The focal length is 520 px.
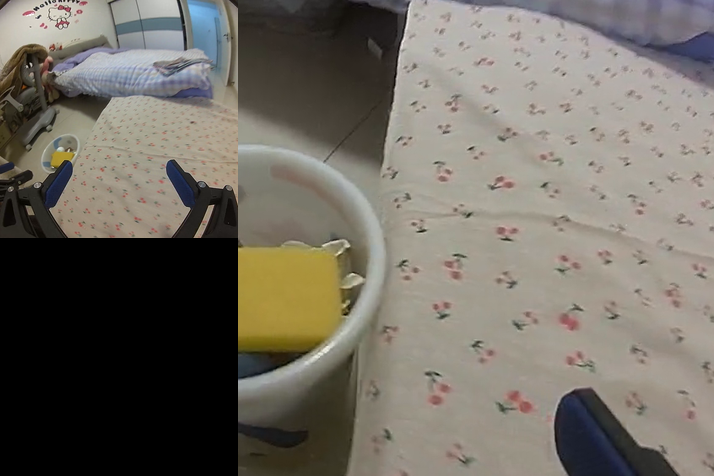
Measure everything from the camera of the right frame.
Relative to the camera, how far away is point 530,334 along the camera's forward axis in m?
0.283

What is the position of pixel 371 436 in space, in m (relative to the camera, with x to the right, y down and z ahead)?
(-0.048, 0.098, 0.238)

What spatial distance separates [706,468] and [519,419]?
120mm

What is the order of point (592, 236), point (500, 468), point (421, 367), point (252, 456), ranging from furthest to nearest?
point (252, 456) > point (592, 236) > point (421, 367) > point (500, 468)

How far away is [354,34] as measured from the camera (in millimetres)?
1015

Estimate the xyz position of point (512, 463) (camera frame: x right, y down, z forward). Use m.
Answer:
(0.022, 0.107, 0.235)

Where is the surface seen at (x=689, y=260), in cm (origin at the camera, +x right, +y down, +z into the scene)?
(15.7, 1.5, 35.6)

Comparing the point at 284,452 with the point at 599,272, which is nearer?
the point at 599,272

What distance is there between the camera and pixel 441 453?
0.234 meters

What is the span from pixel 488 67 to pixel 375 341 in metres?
0.281

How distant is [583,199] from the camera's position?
1.180 ft

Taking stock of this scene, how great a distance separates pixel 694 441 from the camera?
26.5 cm

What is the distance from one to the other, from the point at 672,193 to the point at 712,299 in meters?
0.098

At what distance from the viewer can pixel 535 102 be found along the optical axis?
0.427 m

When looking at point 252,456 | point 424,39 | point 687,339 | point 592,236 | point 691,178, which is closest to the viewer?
point 687,339

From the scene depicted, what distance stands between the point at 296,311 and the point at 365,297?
3.9 centimetres

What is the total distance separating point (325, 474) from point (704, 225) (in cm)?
36.1

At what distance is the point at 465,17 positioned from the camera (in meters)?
0.512

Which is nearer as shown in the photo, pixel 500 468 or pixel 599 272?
pixel 500 468

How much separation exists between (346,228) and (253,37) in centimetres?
80.4

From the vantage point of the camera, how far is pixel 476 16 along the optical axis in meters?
0.516

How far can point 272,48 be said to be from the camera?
923 mm

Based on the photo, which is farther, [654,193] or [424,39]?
[424,39]
